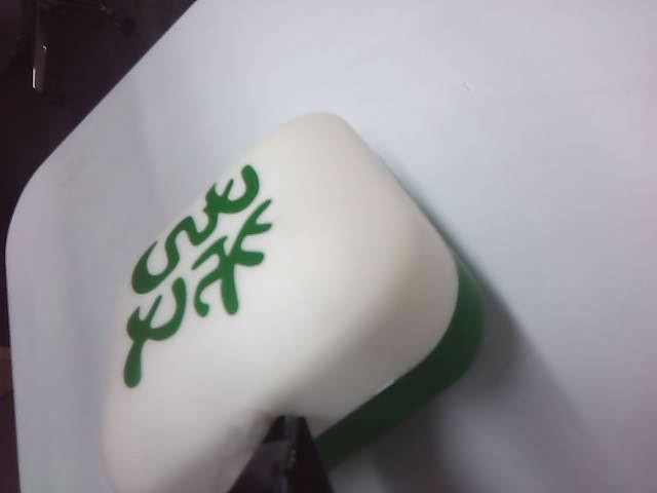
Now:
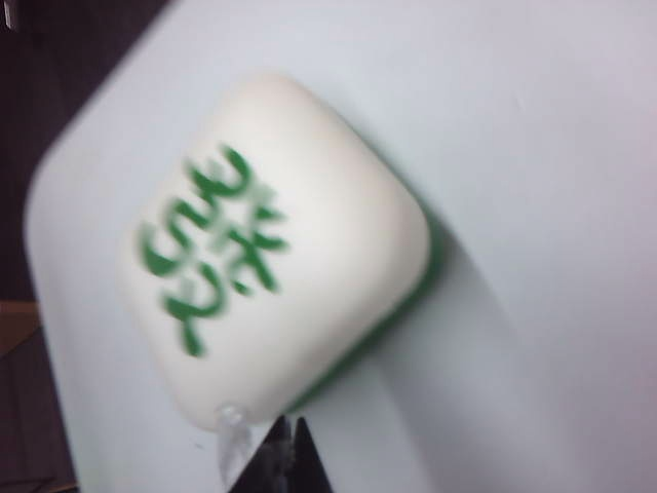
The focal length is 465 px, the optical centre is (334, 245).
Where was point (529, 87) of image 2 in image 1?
[464, 79]
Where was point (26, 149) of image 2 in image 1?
hidden
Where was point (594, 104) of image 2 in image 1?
[522, 89]
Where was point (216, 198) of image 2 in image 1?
moved
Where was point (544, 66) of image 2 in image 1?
[478, 60]
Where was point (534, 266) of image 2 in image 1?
[469, 239]
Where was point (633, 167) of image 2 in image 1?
[558, 142]
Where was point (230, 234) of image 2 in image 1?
moved
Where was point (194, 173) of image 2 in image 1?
moved
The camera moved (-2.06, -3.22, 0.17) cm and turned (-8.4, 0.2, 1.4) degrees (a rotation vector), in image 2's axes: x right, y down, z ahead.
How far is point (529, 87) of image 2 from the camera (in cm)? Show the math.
Same point in image 1: (464, 79)
Lens distortion: small
With the camera's turn undone = (464, 79) rotated by (8.4, -0.2, -1.4) degrees = (466, -6)
Disparity in y = -6 - 87 = -93 px
Pixels from centre = -6 - 245 = -251 px
Depth = (focal length * move down - pixels from centre * move ahead) / disparity = (465 * (-3.22) - (-251) * 0.17) / (-93) = (-1497.3 - (-42.67)) / (-93) = -1454.63 / (-93) = 15.6 cm
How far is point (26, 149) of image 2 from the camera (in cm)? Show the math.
Same point in image 1: hidden, so can't triangulate
Estimated depth ~ 146.7 cm
